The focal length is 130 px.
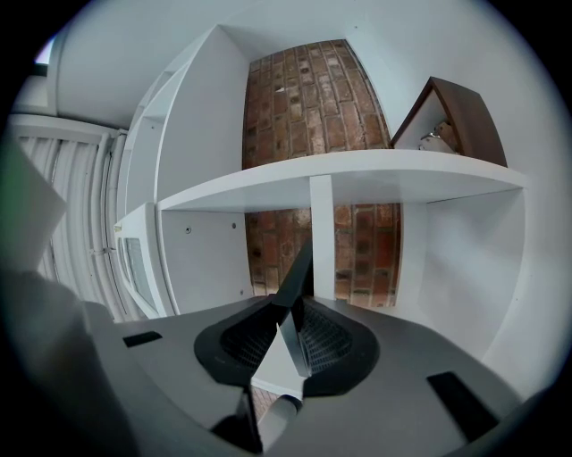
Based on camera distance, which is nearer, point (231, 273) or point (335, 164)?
point (335, 164)

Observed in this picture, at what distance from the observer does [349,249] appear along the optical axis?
1.195 feet

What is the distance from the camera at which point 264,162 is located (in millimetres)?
427

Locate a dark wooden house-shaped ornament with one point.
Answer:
[451, 120]

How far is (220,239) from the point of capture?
0.937 ft

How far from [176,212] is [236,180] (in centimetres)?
16.3

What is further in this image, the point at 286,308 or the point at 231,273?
the point at 231,273

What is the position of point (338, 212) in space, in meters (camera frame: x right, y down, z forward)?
(0.142, -0.042, 0.367)

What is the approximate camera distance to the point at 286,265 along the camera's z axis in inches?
16.91

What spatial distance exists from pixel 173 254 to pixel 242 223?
200mm

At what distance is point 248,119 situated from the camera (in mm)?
435

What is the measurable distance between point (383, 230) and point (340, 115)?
375 millimetres

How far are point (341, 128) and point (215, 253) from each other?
486 millimetres

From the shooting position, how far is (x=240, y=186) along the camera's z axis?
0.108 m

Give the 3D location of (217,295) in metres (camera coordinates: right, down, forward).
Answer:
(-0.157, 0.152, 0.262)

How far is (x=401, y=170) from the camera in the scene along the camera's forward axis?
0.070 m

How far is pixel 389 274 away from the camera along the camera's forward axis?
330mm

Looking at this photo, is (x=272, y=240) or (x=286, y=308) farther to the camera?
(x=272, y=240)
